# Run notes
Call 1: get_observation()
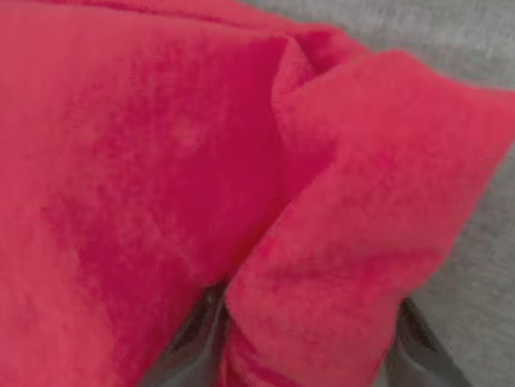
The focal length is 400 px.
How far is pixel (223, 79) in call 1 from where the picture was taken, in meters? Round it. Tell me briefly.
Pixel (223, 79) in call 1 is at a depth of 0.08 m.
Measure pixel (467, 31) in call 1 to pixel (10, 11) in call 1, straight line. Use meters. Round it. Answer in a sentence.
The straight-line distance between pixel (467, 31) in call 1 and pixel (10, 11) in call 1 is 0.10 m.
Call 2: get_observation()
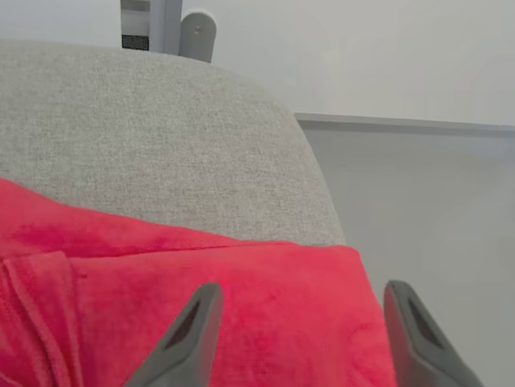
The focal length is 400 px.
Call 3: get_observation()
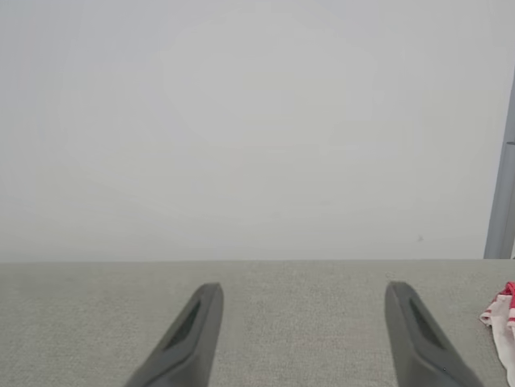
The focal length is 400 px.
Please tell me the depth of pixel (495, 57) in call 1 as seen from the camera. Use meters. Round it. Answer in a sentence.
The range from the camera to pixel (495, 57) in call 1 is 0.07 m.
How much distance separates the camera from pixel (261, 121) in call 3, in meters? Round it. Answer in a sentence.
The distance from the camera to pixel (261, 121) in call 3 is 0.58 m.
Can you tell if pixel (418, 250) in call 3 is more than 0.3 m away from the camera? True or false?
true
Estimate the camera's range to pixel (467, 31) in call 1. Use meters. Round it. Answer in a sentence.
Pixel (467, 31) in call 1 appears at a camera distance of 0.07 m.
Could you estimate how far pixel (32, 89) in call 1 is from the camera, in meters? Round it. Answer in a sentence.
The z-distance from the camera to pixel (32, 89) in call 1 is 0.10 m.
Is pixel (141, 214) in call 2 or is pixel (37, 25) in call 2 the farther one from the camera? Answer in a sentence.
Looking at pixel (141, 214) in call 2 and pixel (37, 25) in call 2, the one further back is pixel (37, 25) in call 2.
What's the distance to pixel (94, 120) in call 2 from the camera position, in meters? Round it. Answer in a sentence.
From the lens, pixel (94, 120) in call 2 is about 0.29 m away.
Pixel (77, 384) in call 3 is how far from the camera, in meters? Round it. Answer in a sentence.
Pixel (77, 384) in call 3 has a depth from the camera of 0.30 m.
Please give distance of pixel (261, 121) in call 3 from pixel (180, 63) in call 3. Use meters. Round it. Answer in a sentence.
A straight line from pixel (261, 121) in call 3 to pixel (180, 63) in call 3 would be 0.13 m long.
